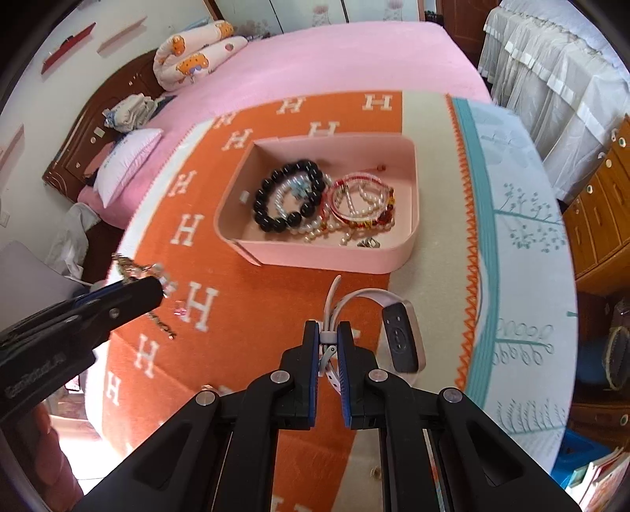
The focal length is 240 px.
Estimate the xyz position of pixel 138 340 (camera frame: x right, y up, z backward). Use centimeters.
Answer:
(-24.7, -9.2, -23.8)

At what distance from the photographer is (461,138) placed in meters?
0.241

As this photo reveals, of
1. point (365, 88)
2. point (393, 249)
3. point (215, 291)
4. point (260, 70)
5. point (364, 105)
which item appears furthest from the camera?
point (260, 70)

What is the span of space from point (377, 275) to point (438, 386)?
0.106m

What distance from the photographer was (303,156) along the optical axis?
9.86 inches

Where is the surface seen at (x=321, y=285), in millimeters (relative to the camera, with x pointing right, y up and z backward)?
(-3, -13, -210)

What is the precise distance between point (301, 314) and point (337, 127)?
253mm

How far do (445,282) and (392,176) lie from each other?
0.406 ft

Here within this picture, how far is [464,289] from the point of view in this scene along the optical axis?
0.591 feet

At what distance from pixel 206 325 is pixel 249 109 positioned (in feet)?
1.342

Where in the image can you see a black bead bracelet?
(287,197)

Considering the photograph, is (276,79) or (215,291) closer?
(215,291)

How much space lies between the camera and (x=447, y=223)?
205mm

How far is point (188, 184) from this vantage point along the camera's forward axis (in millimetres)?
327

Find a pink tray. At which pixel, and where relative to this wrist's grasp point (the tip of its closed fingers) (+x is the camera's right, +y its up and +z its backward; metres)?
(334, 259), offset (0.006, 0.045, -0.061)

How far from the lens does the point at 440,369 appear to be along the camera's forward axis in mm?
162

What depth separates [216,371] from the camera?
20.1cm

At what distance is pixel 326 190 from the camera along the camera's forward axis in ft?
0.784

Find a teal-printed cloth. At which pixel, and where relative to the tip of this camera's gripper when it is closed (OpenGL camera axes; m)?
[512,236], offset (0.183, 0.071, -0.056)

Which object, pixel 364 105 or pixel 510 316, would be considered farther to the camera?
pixel 364 105
